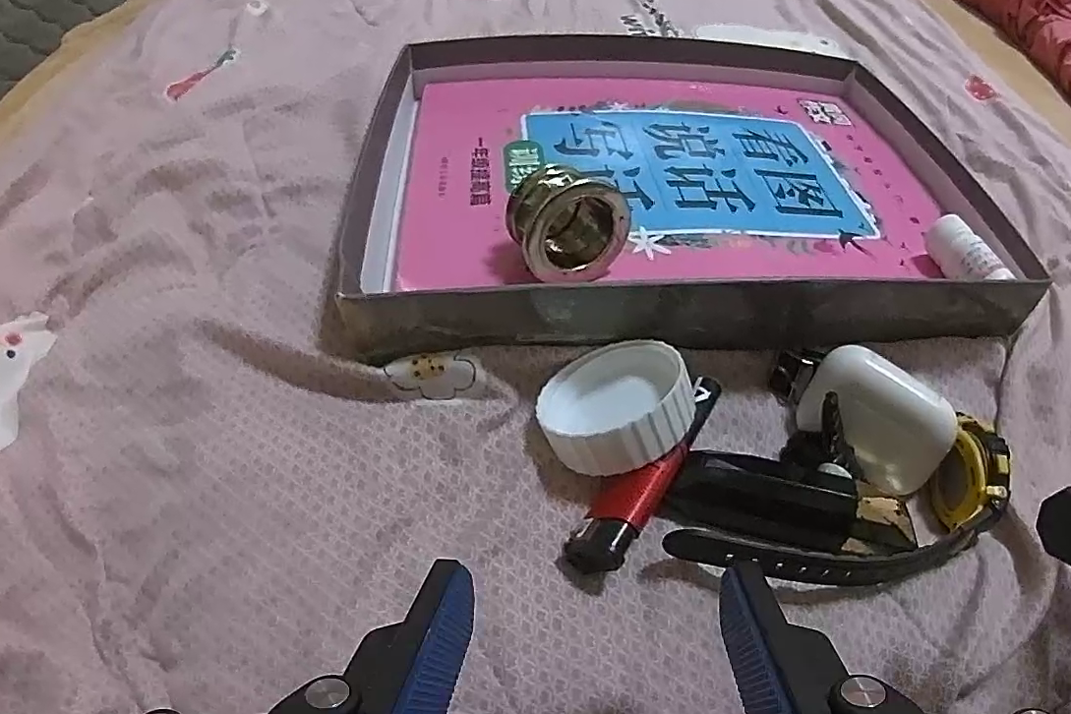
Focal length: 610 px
Which border of the image, left or right, is farther from the small bottle near (962, 250)? -> Left
Reading the picture like a line of English text, which of the white cap near (618, 407) or the watch would you reach last? -> The watch
To slide the watch toward the red lighter, which way do I push it, right or left, from the camera's view? -> Left
